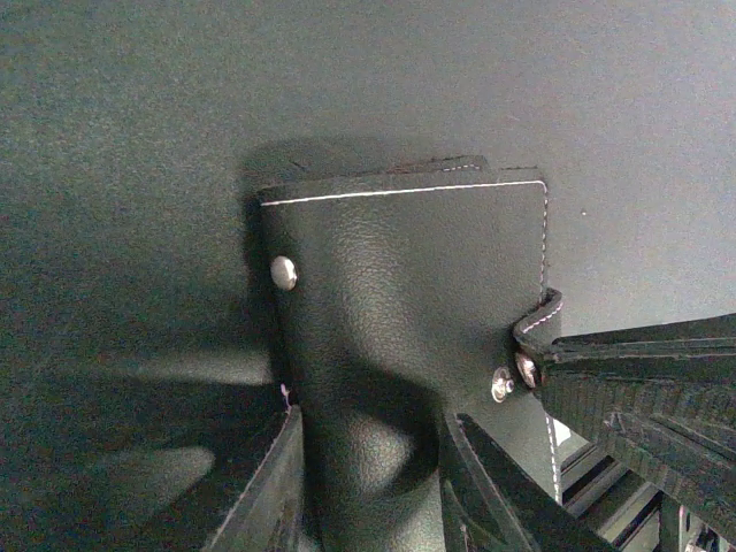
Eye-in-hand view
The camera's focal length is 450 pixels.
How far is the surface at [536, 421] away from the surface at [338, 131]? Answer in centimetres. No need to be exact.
9
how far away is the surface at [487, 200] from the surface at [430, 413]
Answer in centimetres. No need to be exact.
5
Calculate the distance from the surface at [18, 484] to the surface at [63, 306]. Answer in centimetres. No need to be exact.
3
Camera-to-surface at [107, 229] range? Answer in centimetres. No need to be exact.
7
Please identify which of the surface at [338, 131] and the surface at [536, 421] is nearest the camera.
surface at [338, 131]
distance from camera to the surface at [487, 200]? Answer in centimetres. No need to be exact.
10
